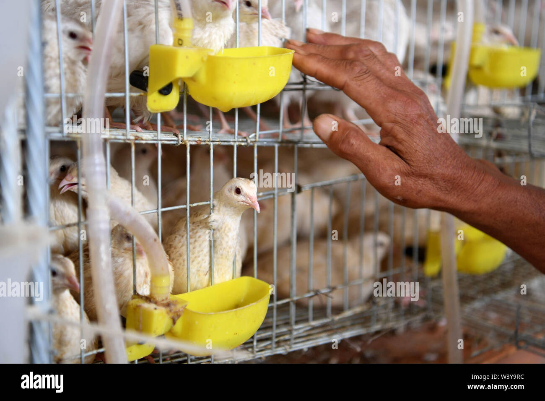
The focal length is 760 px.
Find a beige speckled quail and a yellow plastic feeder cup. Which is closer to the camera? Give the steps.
Beige speckled quail: at (201, 235), depth ≈ 60.7 cm
Yellow plastic feeder cup: at (217, 75), depth ≈ 51.7 cm
Depths: 51.7 < 60.7
Answer: yellow plastic feeder cup
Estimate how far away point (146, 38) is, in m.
0.61
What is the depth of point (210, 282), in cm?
60.3
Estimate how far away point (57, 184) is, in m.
0.64
